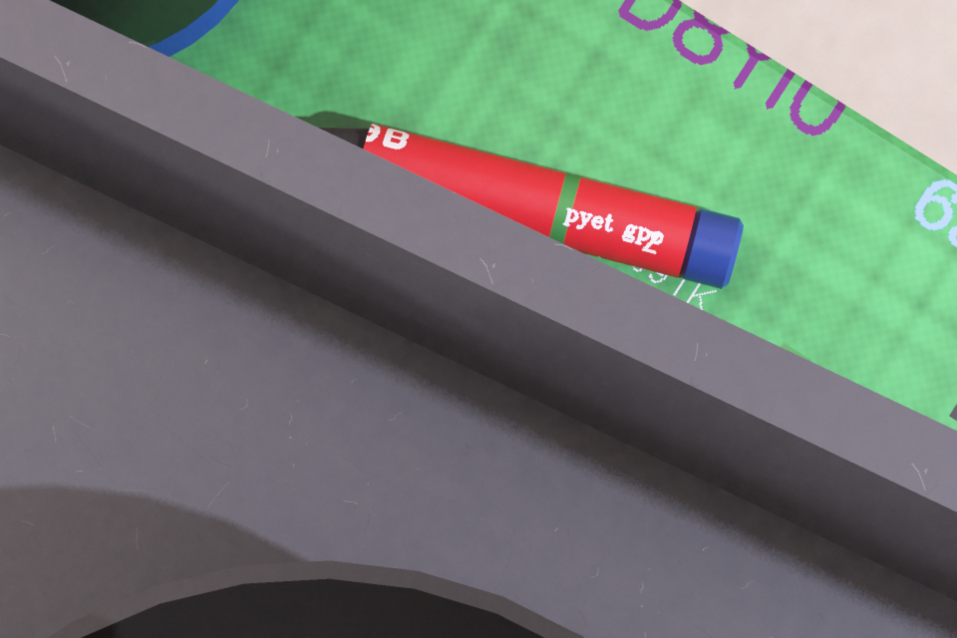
- In this picture, how far from the camera is the spot at (285, 474)?
A) 62.5 centimeters
B) 95.8 centimeters
- A
- The spot at (887, 410) and the spot at (439, 428): which is further from the camera?
A) the spot at (887, 410)
B) the spot at (439, 428)
- B
- Is the spot at (552, 347) nearer to the camera than the spot at (506, 541), or the other way round?
A) the spot at (506, 541)
B) the spot at (552, 347)
- B
- Please estimate how far the spot at (285, 474) lies from the marker at (571, 206).
A) 7.1 centimeters
B) 3.8 centimeters
C) 2.0 centimeters
- A
- What depth would a depth sensor at the camera report for the marker at (571, 206)?
A) 99.1 centimeters
B) 38.8 centimeters
C) 62.1 centimeters
- C
- Which of the spot at (306, 73) and the spot at (435, 212) is the camera farther from?
A) the spot at (306, 73)
B) the spot at (435, 212)
- A
- How far is the spot at (439, 428) from the spot at (887, 410)?
A) 13.5 centimeters
B) 27.3 centimeters
C) 19.2 centimeters
- A
